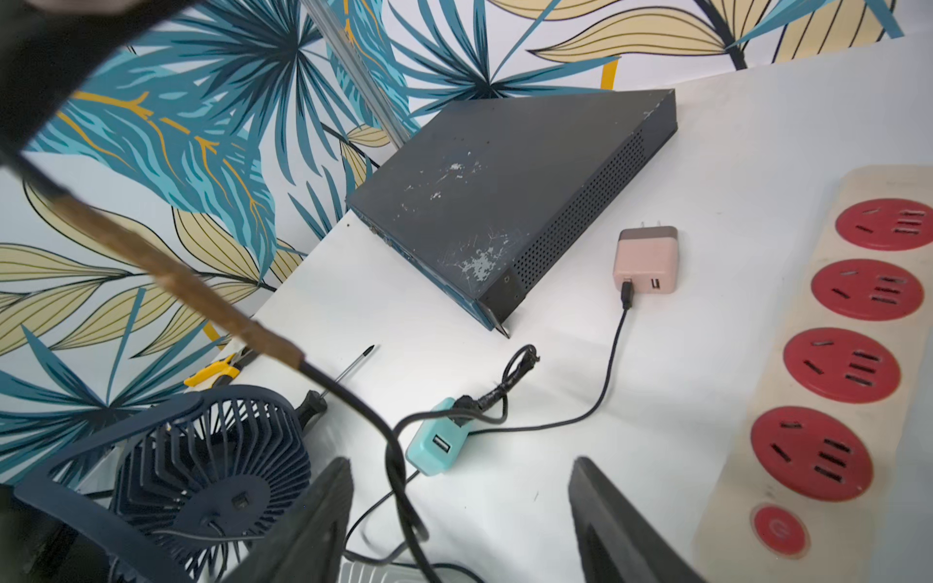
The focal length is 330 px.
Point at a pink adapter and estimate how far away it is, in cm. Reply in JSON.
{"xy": [646, 251], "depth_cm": 25.1}
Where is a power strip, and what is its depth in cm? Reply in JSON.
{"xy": [792, 517], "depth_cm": 13.6}
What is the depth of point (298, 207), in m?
0.709
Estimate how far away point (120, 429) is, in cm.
22.9
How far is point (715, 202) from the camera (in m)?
0.278
